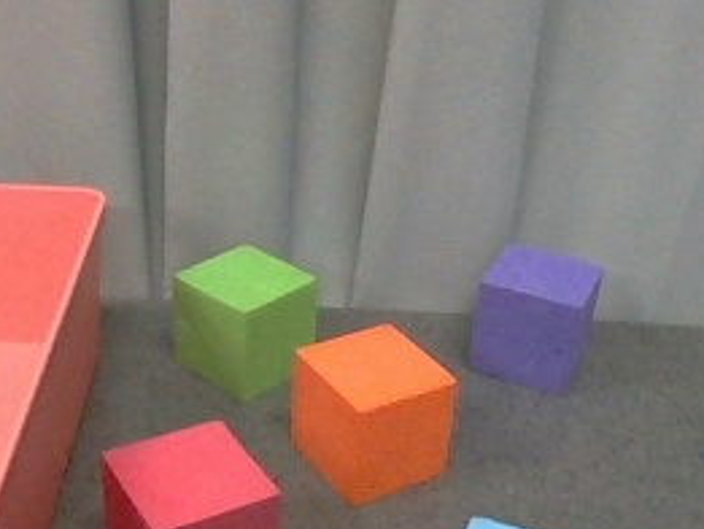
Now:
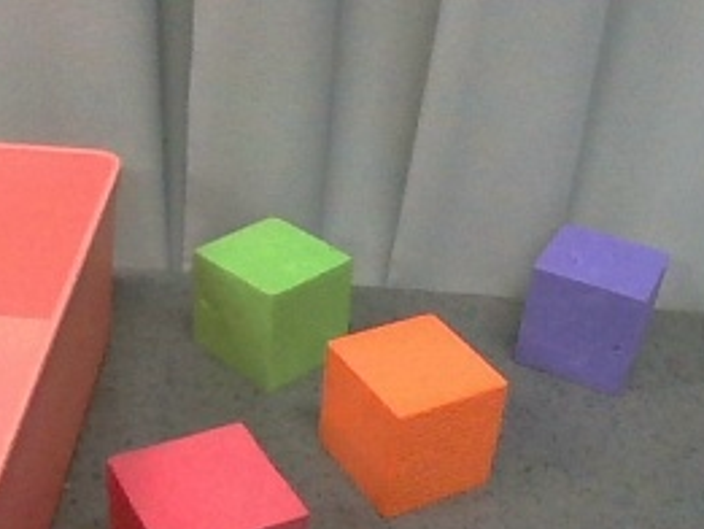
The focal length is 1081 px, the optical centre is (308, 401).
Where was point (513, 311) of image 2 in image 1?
[466, 325]
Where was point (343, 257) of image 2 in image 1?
[310, 278]
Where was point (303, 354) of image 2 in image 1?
[275, 368]
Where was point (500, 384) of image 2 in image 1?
[451, 382]
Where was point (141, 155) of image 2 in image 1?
[123, 190]
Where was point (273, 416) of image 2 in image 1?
[250, 423]
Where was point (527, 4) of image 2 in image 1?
[465, 47]
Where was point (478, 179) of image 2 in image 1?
[430, 205]
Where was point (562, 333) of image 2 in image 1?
[510, 340]
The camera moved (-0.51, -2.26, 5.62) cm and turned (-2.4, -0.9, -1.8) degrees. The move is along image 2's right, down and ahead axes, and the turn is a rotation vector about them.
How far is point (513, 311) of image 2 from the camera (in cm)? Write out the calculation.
Same point in image 1: (466, 325)
Lens distortion: small
With the camera's turn undone = (466, 325) rotated by (2.4, 0.9, 1.8) degrees = (487, 284)
Shift in y = 284 - 311 = -27 px
Pixels from centre = 284 - 401 = -117 px
Depth = (focal length * move down - pixels from centre * move ahead) / shift = (1081 * (-2.26) - (-117) * 5.62) / (-27) = (-2443.06 - (-657.54)) / (-27) = -1785.52 / (-27) = 66.1 cm
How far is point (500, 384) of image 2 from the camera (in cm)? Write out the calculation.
Same point in image 1: (451, 382)
Lens distortion: small
With the camera's turn undone = (451, 382) rotated by (2.4, 0.9, 1.8) degrees = (470, 341)
Shift in y = 341 - 384 = -43 px
Pixels from centre = 341 - 401 = -60 px
Depth = (focal length * move down - pixels from centre * move ahead) / shift = (1081 * (-2.26) - (-60) * 5.62) / (-43) = (-2443.06 - (-337.2)) / (-43) = -2105.86 / (-43) = 49.0 cm
